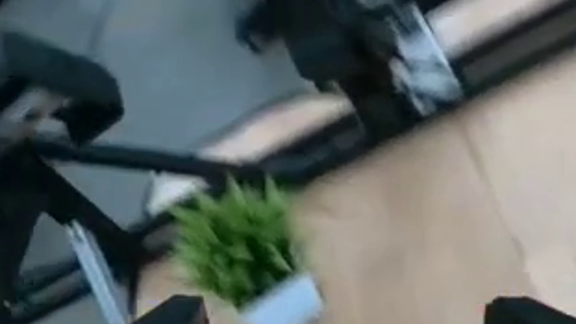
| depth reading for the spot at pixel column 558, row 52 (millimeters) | 616 |
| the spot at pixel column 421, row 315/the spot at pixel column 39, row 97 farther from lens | spot at pixel column 421, row 315 |
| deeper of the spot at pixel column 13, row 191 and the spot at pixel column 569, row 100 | spot at pixel column 569, row 100 |
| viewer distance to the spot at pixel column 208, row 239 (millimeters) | 496 |
